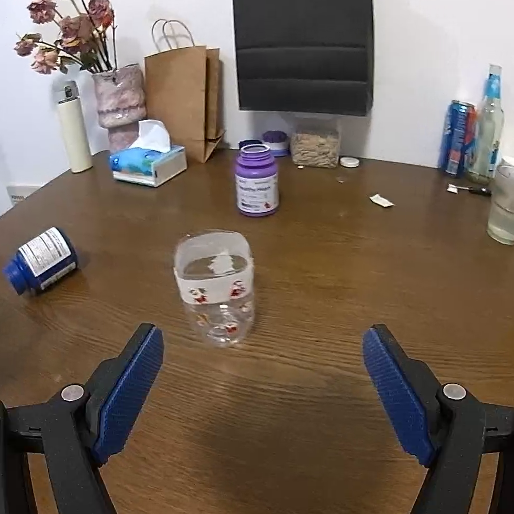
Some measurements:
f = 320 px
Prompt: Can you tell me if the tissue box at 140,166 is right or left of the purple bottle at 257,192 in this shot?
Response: Left

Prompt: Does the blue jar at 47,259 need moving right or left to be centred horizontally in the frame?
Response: Right

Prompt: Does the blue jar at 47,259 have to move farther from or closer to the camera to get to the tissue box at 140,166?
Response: Farther

